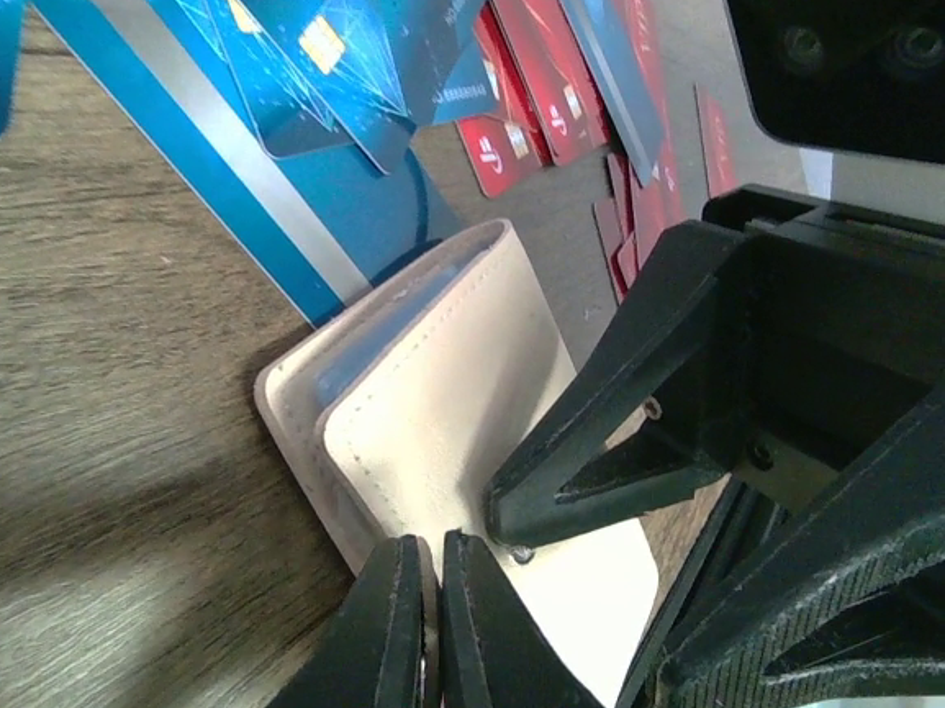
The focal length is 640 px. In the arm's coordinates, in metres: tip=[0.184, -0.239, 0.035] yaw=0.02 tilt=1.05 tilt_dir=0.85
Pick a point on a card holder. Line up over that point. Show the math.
Card holder: at (400, 405)
Going straight down, the gripper lands at: (314, 566)
Error right in the picture ≈ 0.005 m
Error up in the picture ≈ 0.027 m
Picture right, in the arm's axes = (cos(yaw), sin(yaw)) = (cos(0.02), sin(0.02)) = (1.000, 0.020)
Picture up, in the arm's axes = (-sin(yaw), cos(yaw)) = (-0.020, 1.000)
Move = error right * picture right + error up * picture up = 0.005 * (1.000, 0.020) + 0.027 * (-0.020, 1.000) = (0.004, 0.027) m
Target = tip + move = (0.184, -0.239) + (0.004, 0.027) = (0.188, -0.212) m
Distance to move = sqrt(0.004^2 + 0.027^2) = 0.027 m
Lined up to begin with (within 0.02 m)? 0.027 >= 0.02, so no
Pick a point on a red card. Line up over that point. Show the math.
Red card: at (721, 176)
Going straight down, the gripper lands at: (314, 566)
Error right in the picture ≈ 0.280 m
Error up in the picture ≈ 0.191 m
Picture right, in the arm's axes = (cos(yaw), sin(yaw)) = (cos(0.02), sin(0.02)) = (1.000, 0.020)
Picture up, in the arm's axes = (-sin(yaw), cos(yaw)) = (-0.020, 1.000)
Move = error right * picture right + error up * picture up = 0.280 * (1.000, 0.020) + 0.191 * (-0.020, 1.000) = (0.276, 0.197) m
Target = tip + move = (0.184, -0.239) + (0.276, 0.197) = (0.460, -0.042) m
Distance to move = sqrt(0.276^2 + 0.197^2) = 0.339 m
Lined up to begin with (within 0.02 m)? 0.339 >= 0.02, so no
